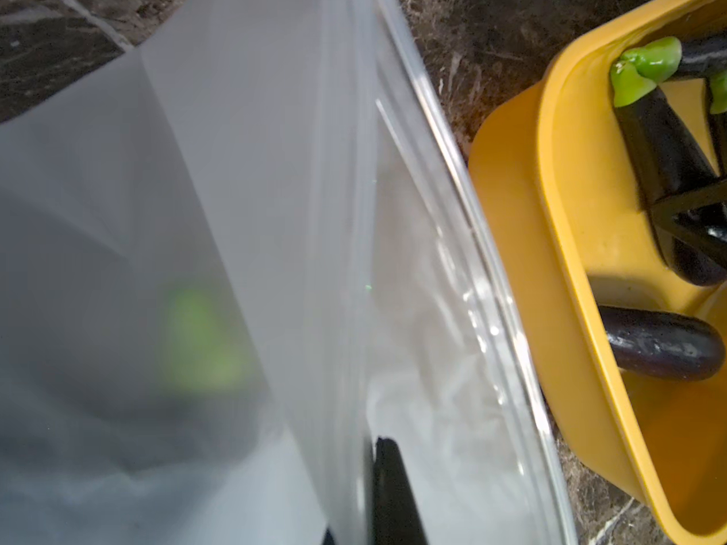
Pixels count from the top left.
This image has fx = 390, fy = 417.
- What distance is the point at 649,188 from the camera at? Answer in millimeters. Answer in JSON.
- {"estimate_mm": 248}
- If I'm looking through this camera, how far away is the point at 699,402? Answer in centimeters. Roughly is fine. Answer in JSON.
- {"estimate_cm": 27}
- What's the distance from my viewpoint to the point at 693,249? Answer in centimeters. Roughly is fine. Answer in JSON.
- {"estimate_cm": 24}
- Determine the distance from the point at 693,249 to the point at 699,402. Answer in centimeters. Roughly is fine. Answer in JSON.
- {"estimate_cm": 10}
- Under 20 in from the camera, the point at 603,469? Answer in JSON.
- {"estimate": true}
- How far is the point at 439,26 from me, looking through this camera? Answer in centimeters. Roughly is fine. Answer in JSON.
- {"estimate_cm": 21}
